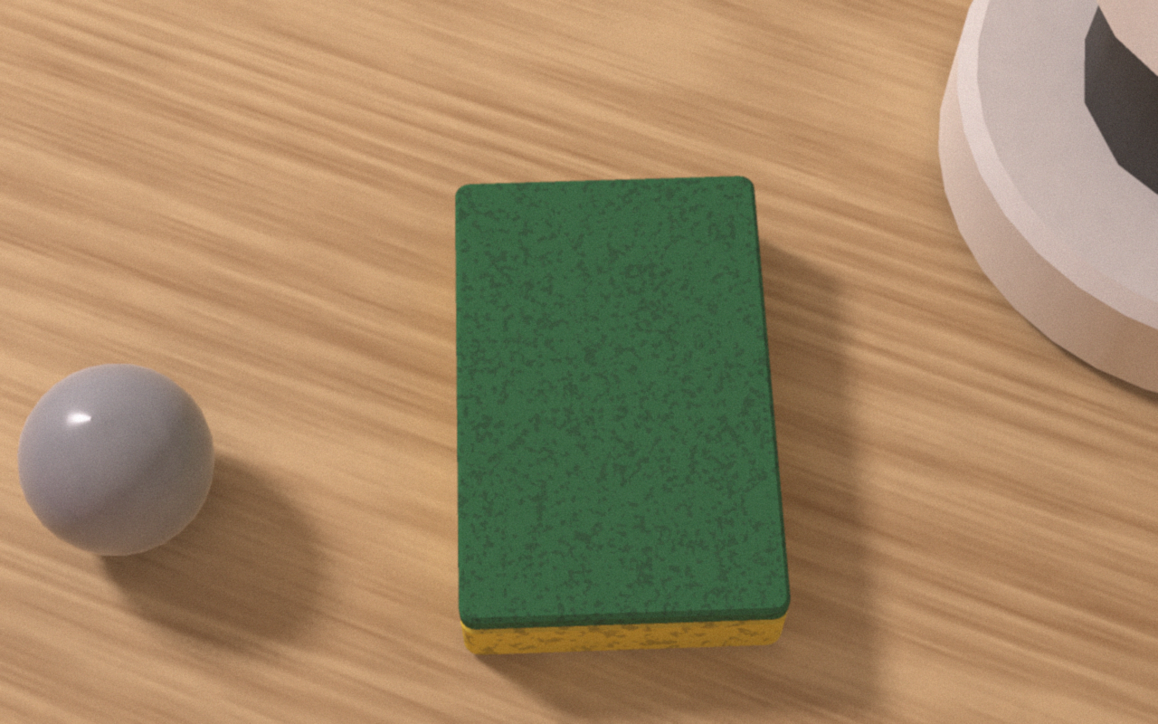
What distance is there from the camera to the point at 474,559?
0.421 m

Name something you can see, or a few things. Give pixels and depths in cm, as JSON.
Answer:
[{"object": "ball", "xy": [116, 459], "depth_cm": 41.3}]

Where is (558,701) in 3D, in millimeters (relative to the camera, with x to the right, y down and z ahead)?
(-5, 75, 432)

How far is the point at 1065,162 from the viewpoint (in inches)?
17.84

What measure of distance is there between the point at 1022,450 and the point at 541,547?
120mm

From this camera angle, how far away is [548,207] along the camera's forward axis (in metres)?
0.460

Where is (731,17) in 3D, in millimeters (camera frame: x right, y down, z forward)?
(40, -91, 514)

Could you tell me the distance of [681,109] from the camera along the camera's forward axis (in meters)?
0.501

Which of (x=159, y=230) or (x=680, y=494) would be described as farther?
(x=159, y=230)

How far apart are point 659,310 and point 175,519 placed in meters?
0.118

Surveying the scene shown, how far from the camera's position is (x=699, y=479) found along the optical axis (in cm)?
42.9

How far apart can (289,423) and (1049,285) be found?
7.13 inches

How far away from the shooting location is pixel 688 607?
1.364 feet

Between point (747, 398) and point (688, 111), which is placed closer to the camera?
point (747, 398)

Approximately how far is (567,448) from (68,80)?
175 millimetres

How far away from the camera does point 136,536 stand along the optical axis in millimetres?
422

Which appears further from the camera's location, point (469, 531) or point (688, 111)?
point (688, 111)

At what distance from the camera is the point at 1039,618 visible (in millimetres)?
440
